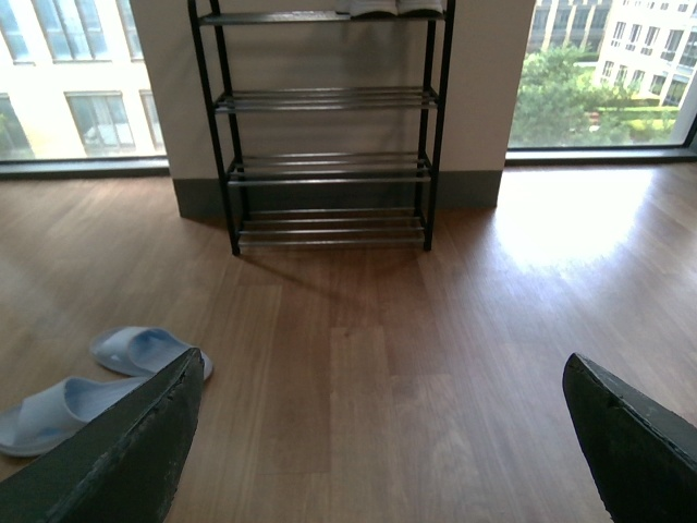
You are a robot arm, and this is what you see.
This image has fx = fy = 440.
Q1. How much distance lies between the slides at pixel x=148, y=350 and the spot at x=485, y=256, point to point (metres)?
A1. I'd say 0.796 metres.

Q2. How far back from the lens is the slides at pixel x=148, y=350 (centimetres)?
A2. I'd estimate 80.3 centimetres.

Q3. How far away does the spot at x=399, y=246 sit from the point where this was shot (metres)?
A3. The spot at x=399, y=246 sits about 1.139 metres away.

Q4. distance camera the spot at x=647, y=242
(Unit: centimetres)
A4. Approximately 116.4 centimetres.

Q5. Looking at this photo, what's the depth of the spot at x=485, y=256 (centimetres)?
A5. The spot at x=485, y=256 sits about 109.6 centimetres away.

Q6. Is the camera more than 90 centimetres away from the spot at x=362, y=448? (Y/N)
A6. N

